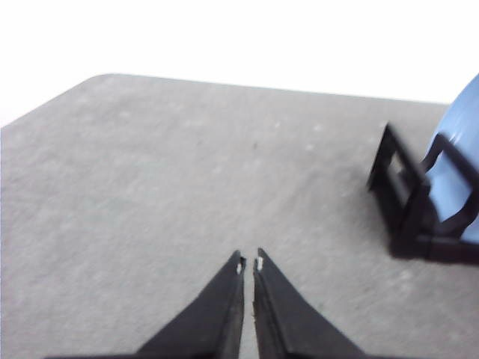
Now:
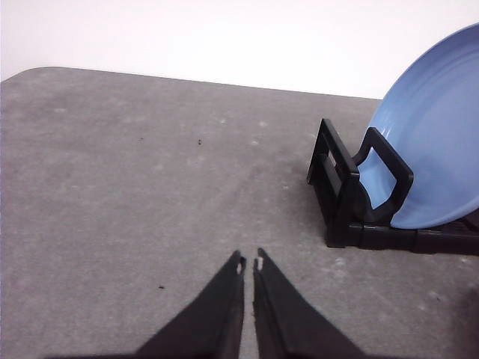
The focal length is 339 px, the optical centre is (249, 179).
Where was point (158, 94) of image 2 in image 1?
[214, 99]
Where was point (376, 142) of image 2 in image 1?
[445, 148]
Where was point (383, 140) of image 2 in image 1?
[452, 147]
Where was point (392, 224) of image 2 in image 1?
[464, 237]
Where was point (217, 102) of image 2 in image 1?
[271, 106]
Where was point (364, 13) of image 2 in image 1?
[427, 13]
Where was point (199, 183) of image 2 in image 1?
[256, 187]
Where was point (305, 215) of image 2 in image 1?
[366, 223]
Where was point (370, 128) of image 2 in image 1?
[438, 133]
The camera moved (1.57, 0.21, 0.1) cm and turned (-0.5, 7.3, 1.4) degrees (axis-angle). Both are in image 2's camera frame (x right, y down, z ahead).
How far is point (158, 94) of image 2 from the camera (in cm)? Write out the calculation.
Match in image 1: (214, 99)
Lens distortion: small
With the camera's turn undone = (214, 99) rotated by (0.5, -7.3, -1.4) degrees = (167, 95)
Shift in x = 167 - 158 = 9 px, too small to triangulate
Estimated depth: about 62.3 cm
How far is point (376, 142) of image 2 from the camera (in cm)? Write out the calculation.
Match in image 1: (445, 148)
Lens distortion: small
With the camera's turn undone = (445, 148) rotated by (0.5, -7.3, -1.4) degrees = (390, 143)
Shift in x = 390 - 376 = 14 px
Pixels from centre = 390 - 249 = 141 px
Depth = (focal length * move right - pixels from centre * move ahead) / shift = (339 * 1.57 - 141 * 0.1) / 14 = (532.23 - 14.1) / 14 = 518.13 / 14 = 37.0 cm
